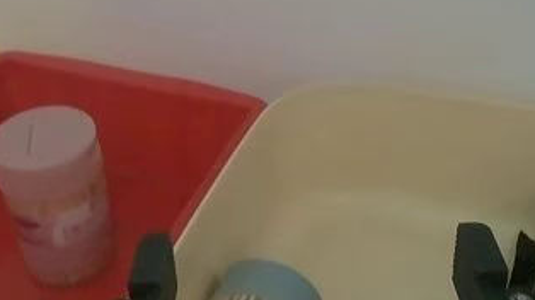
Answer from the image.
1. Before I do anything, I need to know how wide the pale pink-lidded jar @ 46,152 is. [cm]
4 cm.
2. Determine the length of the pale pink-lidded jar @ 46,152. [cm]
9 cm.
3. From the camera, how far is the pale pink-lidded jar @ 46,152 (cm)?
30 cm.
